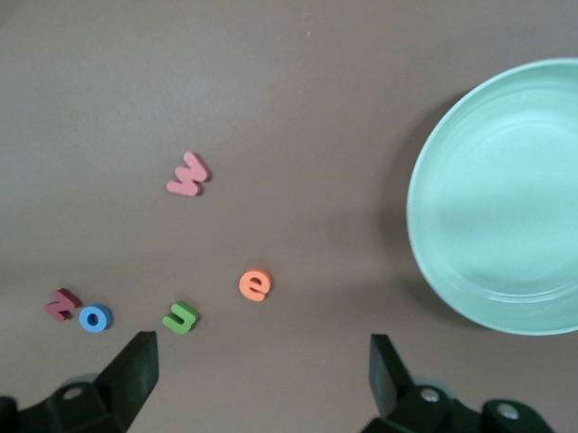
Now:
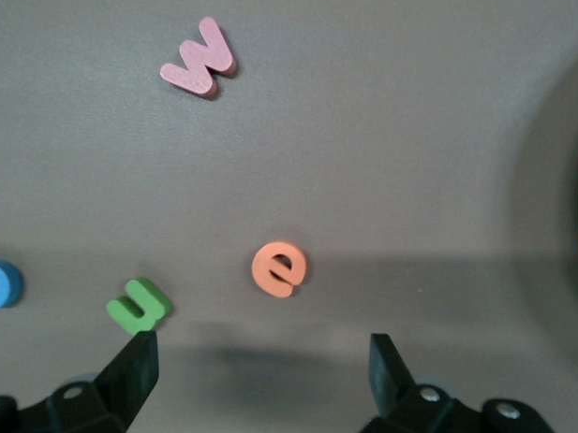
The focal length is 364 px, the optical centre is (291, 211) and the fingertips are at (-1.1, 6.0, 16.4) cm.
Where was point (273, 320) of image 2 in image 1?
[256, 315]
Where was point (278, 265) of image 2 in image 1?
[254, 283]
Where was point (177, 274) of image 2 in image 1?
[198, 296]
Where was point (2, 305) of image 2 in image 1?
[103, 328]
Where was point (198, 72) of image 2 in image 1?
[188, 184]
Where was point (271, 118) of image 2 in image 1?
[235, 202]
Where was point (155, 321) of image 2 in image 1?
[191, 324]
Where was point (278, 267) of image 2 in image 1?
[254, 284]
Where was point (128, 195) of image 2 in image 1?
[161, 256]
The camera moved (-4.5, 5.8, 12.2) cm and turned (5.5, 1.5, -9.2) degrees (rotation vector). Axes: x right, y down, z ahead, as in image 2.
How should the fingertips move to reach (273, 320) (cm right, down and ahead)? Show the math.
Match in image 1: (256, 315)
Lens distortion: small
With the camera's turn undone = (256, 315) rotated by (-5.5, -1.5, 9.2) degrees = (225, 346)
Disparity in x = 225 - 273 = -48 px
Pixels from centre = 225 - 291 = -66 px
Depth = (focal length · move right - pixels from centre · move ahead) / disparity = (364 · (-4.5) - (-66) · 12.2) / (-48) = (-1638 - (-805.2)) / (-48) = -832.8 / (-48) = 17.3 cm
Right of the camera = (x - centre x) · depth / focal length = (273 - 291) · 17.3 / 364 = -0.9 cm
Down from the camera = (y - centre y) · depth / focal length = (320 - 211) · 17.3 / 364 = 5.2 cm
Offset = (right, down, depth) - fingertips = (-0.9, 5.2, 17.3) - (-1.1, 6.0, 16.4) = (0.2, -0.8, 0.9) cm
Is that point where the fingertips would close? maybe
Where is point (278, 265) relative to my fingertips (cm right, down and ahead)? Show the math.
Match in image 1: (254, 283)
Lens distortion: small
With the camera's turn undone = (254, 283) rotated by (-5.5, -1.5, 9.2) degrees = (229, 312)
Disparity in x = 229 - 278 = -49 px
Pixels from centre = 229 - 291 = -62 px
Depth = (focal length · move right - pixels from centre · move ahead) / disparity = (364 · (-4.5) - (-62) · 12.2) / (-49) = (-1638 - (-756.4)) / (-49) = -881.6 / (-49) = 18.0 cm
Right of the camera = (x - centre x) · depth / focal length = (278 - 291) · 18.0 / 364 = -0.6 cm
Down from the camera = (y - centre y) · depth / focal length = (265 - 211) · 18.0 / 364 = 2.7 cm
Offset = (right, down, depth) - fingertips = (-0.6, 2.7, 18.0) - (-1.1, 6.0, 16.4) = (0.5, -3.3, 1.6) cm
Is that point where the fingertips would close? no
